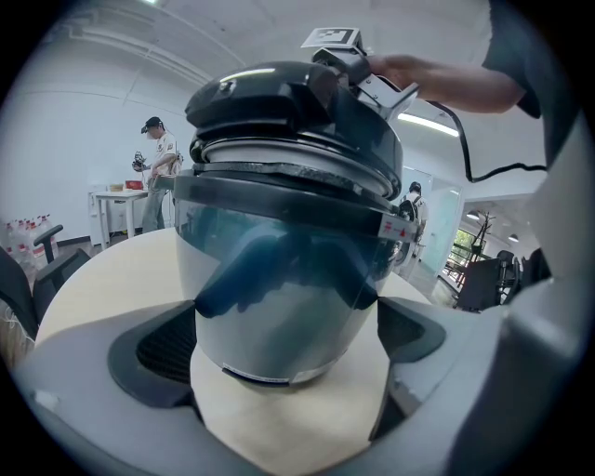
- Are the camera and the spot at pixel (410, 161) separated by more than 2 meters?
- yes
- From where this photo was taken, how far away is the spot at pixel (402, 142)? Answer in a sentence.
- The z-distance from the camera to the spot at pixel (402, 142) is 2.59 meters.
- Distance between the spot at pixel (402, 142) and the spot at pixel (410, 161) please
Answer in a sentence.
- A string stretched from the spot at pixel (402, 142) to the spot at pixel (410, 161) would measure 0.53 meters.
